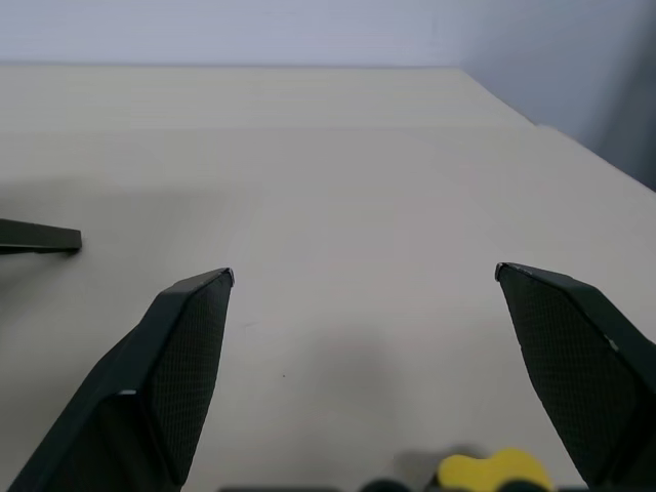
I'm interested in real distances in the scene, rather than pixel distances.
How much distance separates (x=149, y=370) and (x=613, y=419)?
74 mm

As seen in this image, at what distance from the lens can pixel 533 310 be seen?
0.086 m

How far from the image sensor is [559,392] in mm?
78

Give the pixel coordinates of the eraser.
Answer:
(482,472)

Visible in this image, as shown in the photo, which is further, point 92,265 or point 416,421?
point 92,265

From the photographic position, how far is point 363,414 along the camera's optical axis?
0.536 ft

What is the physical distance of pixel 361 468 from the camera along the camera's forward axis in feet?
0.474

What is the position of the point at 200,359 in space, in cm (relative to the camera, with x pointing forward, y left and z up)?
(8.0, 2.4, -2.3)

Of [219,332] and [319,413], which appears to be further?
[319,413]

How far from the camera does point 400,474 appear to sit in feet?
0.467

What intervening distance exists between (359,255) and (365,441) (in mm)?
112

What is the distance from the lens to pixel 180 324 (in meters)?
0.069

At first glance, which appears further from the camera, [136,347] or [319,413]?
[319,413]

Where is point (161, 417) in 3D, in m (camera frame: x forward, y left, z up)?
(0.063, 0.025, -0.027)

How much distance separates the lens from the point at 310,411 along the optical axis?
0.163 metres

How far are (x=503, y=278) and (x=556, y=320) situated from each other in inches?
0.99

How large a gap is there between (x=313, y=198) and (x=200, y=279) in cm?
20.4

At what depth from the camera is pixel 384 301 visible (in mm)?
210
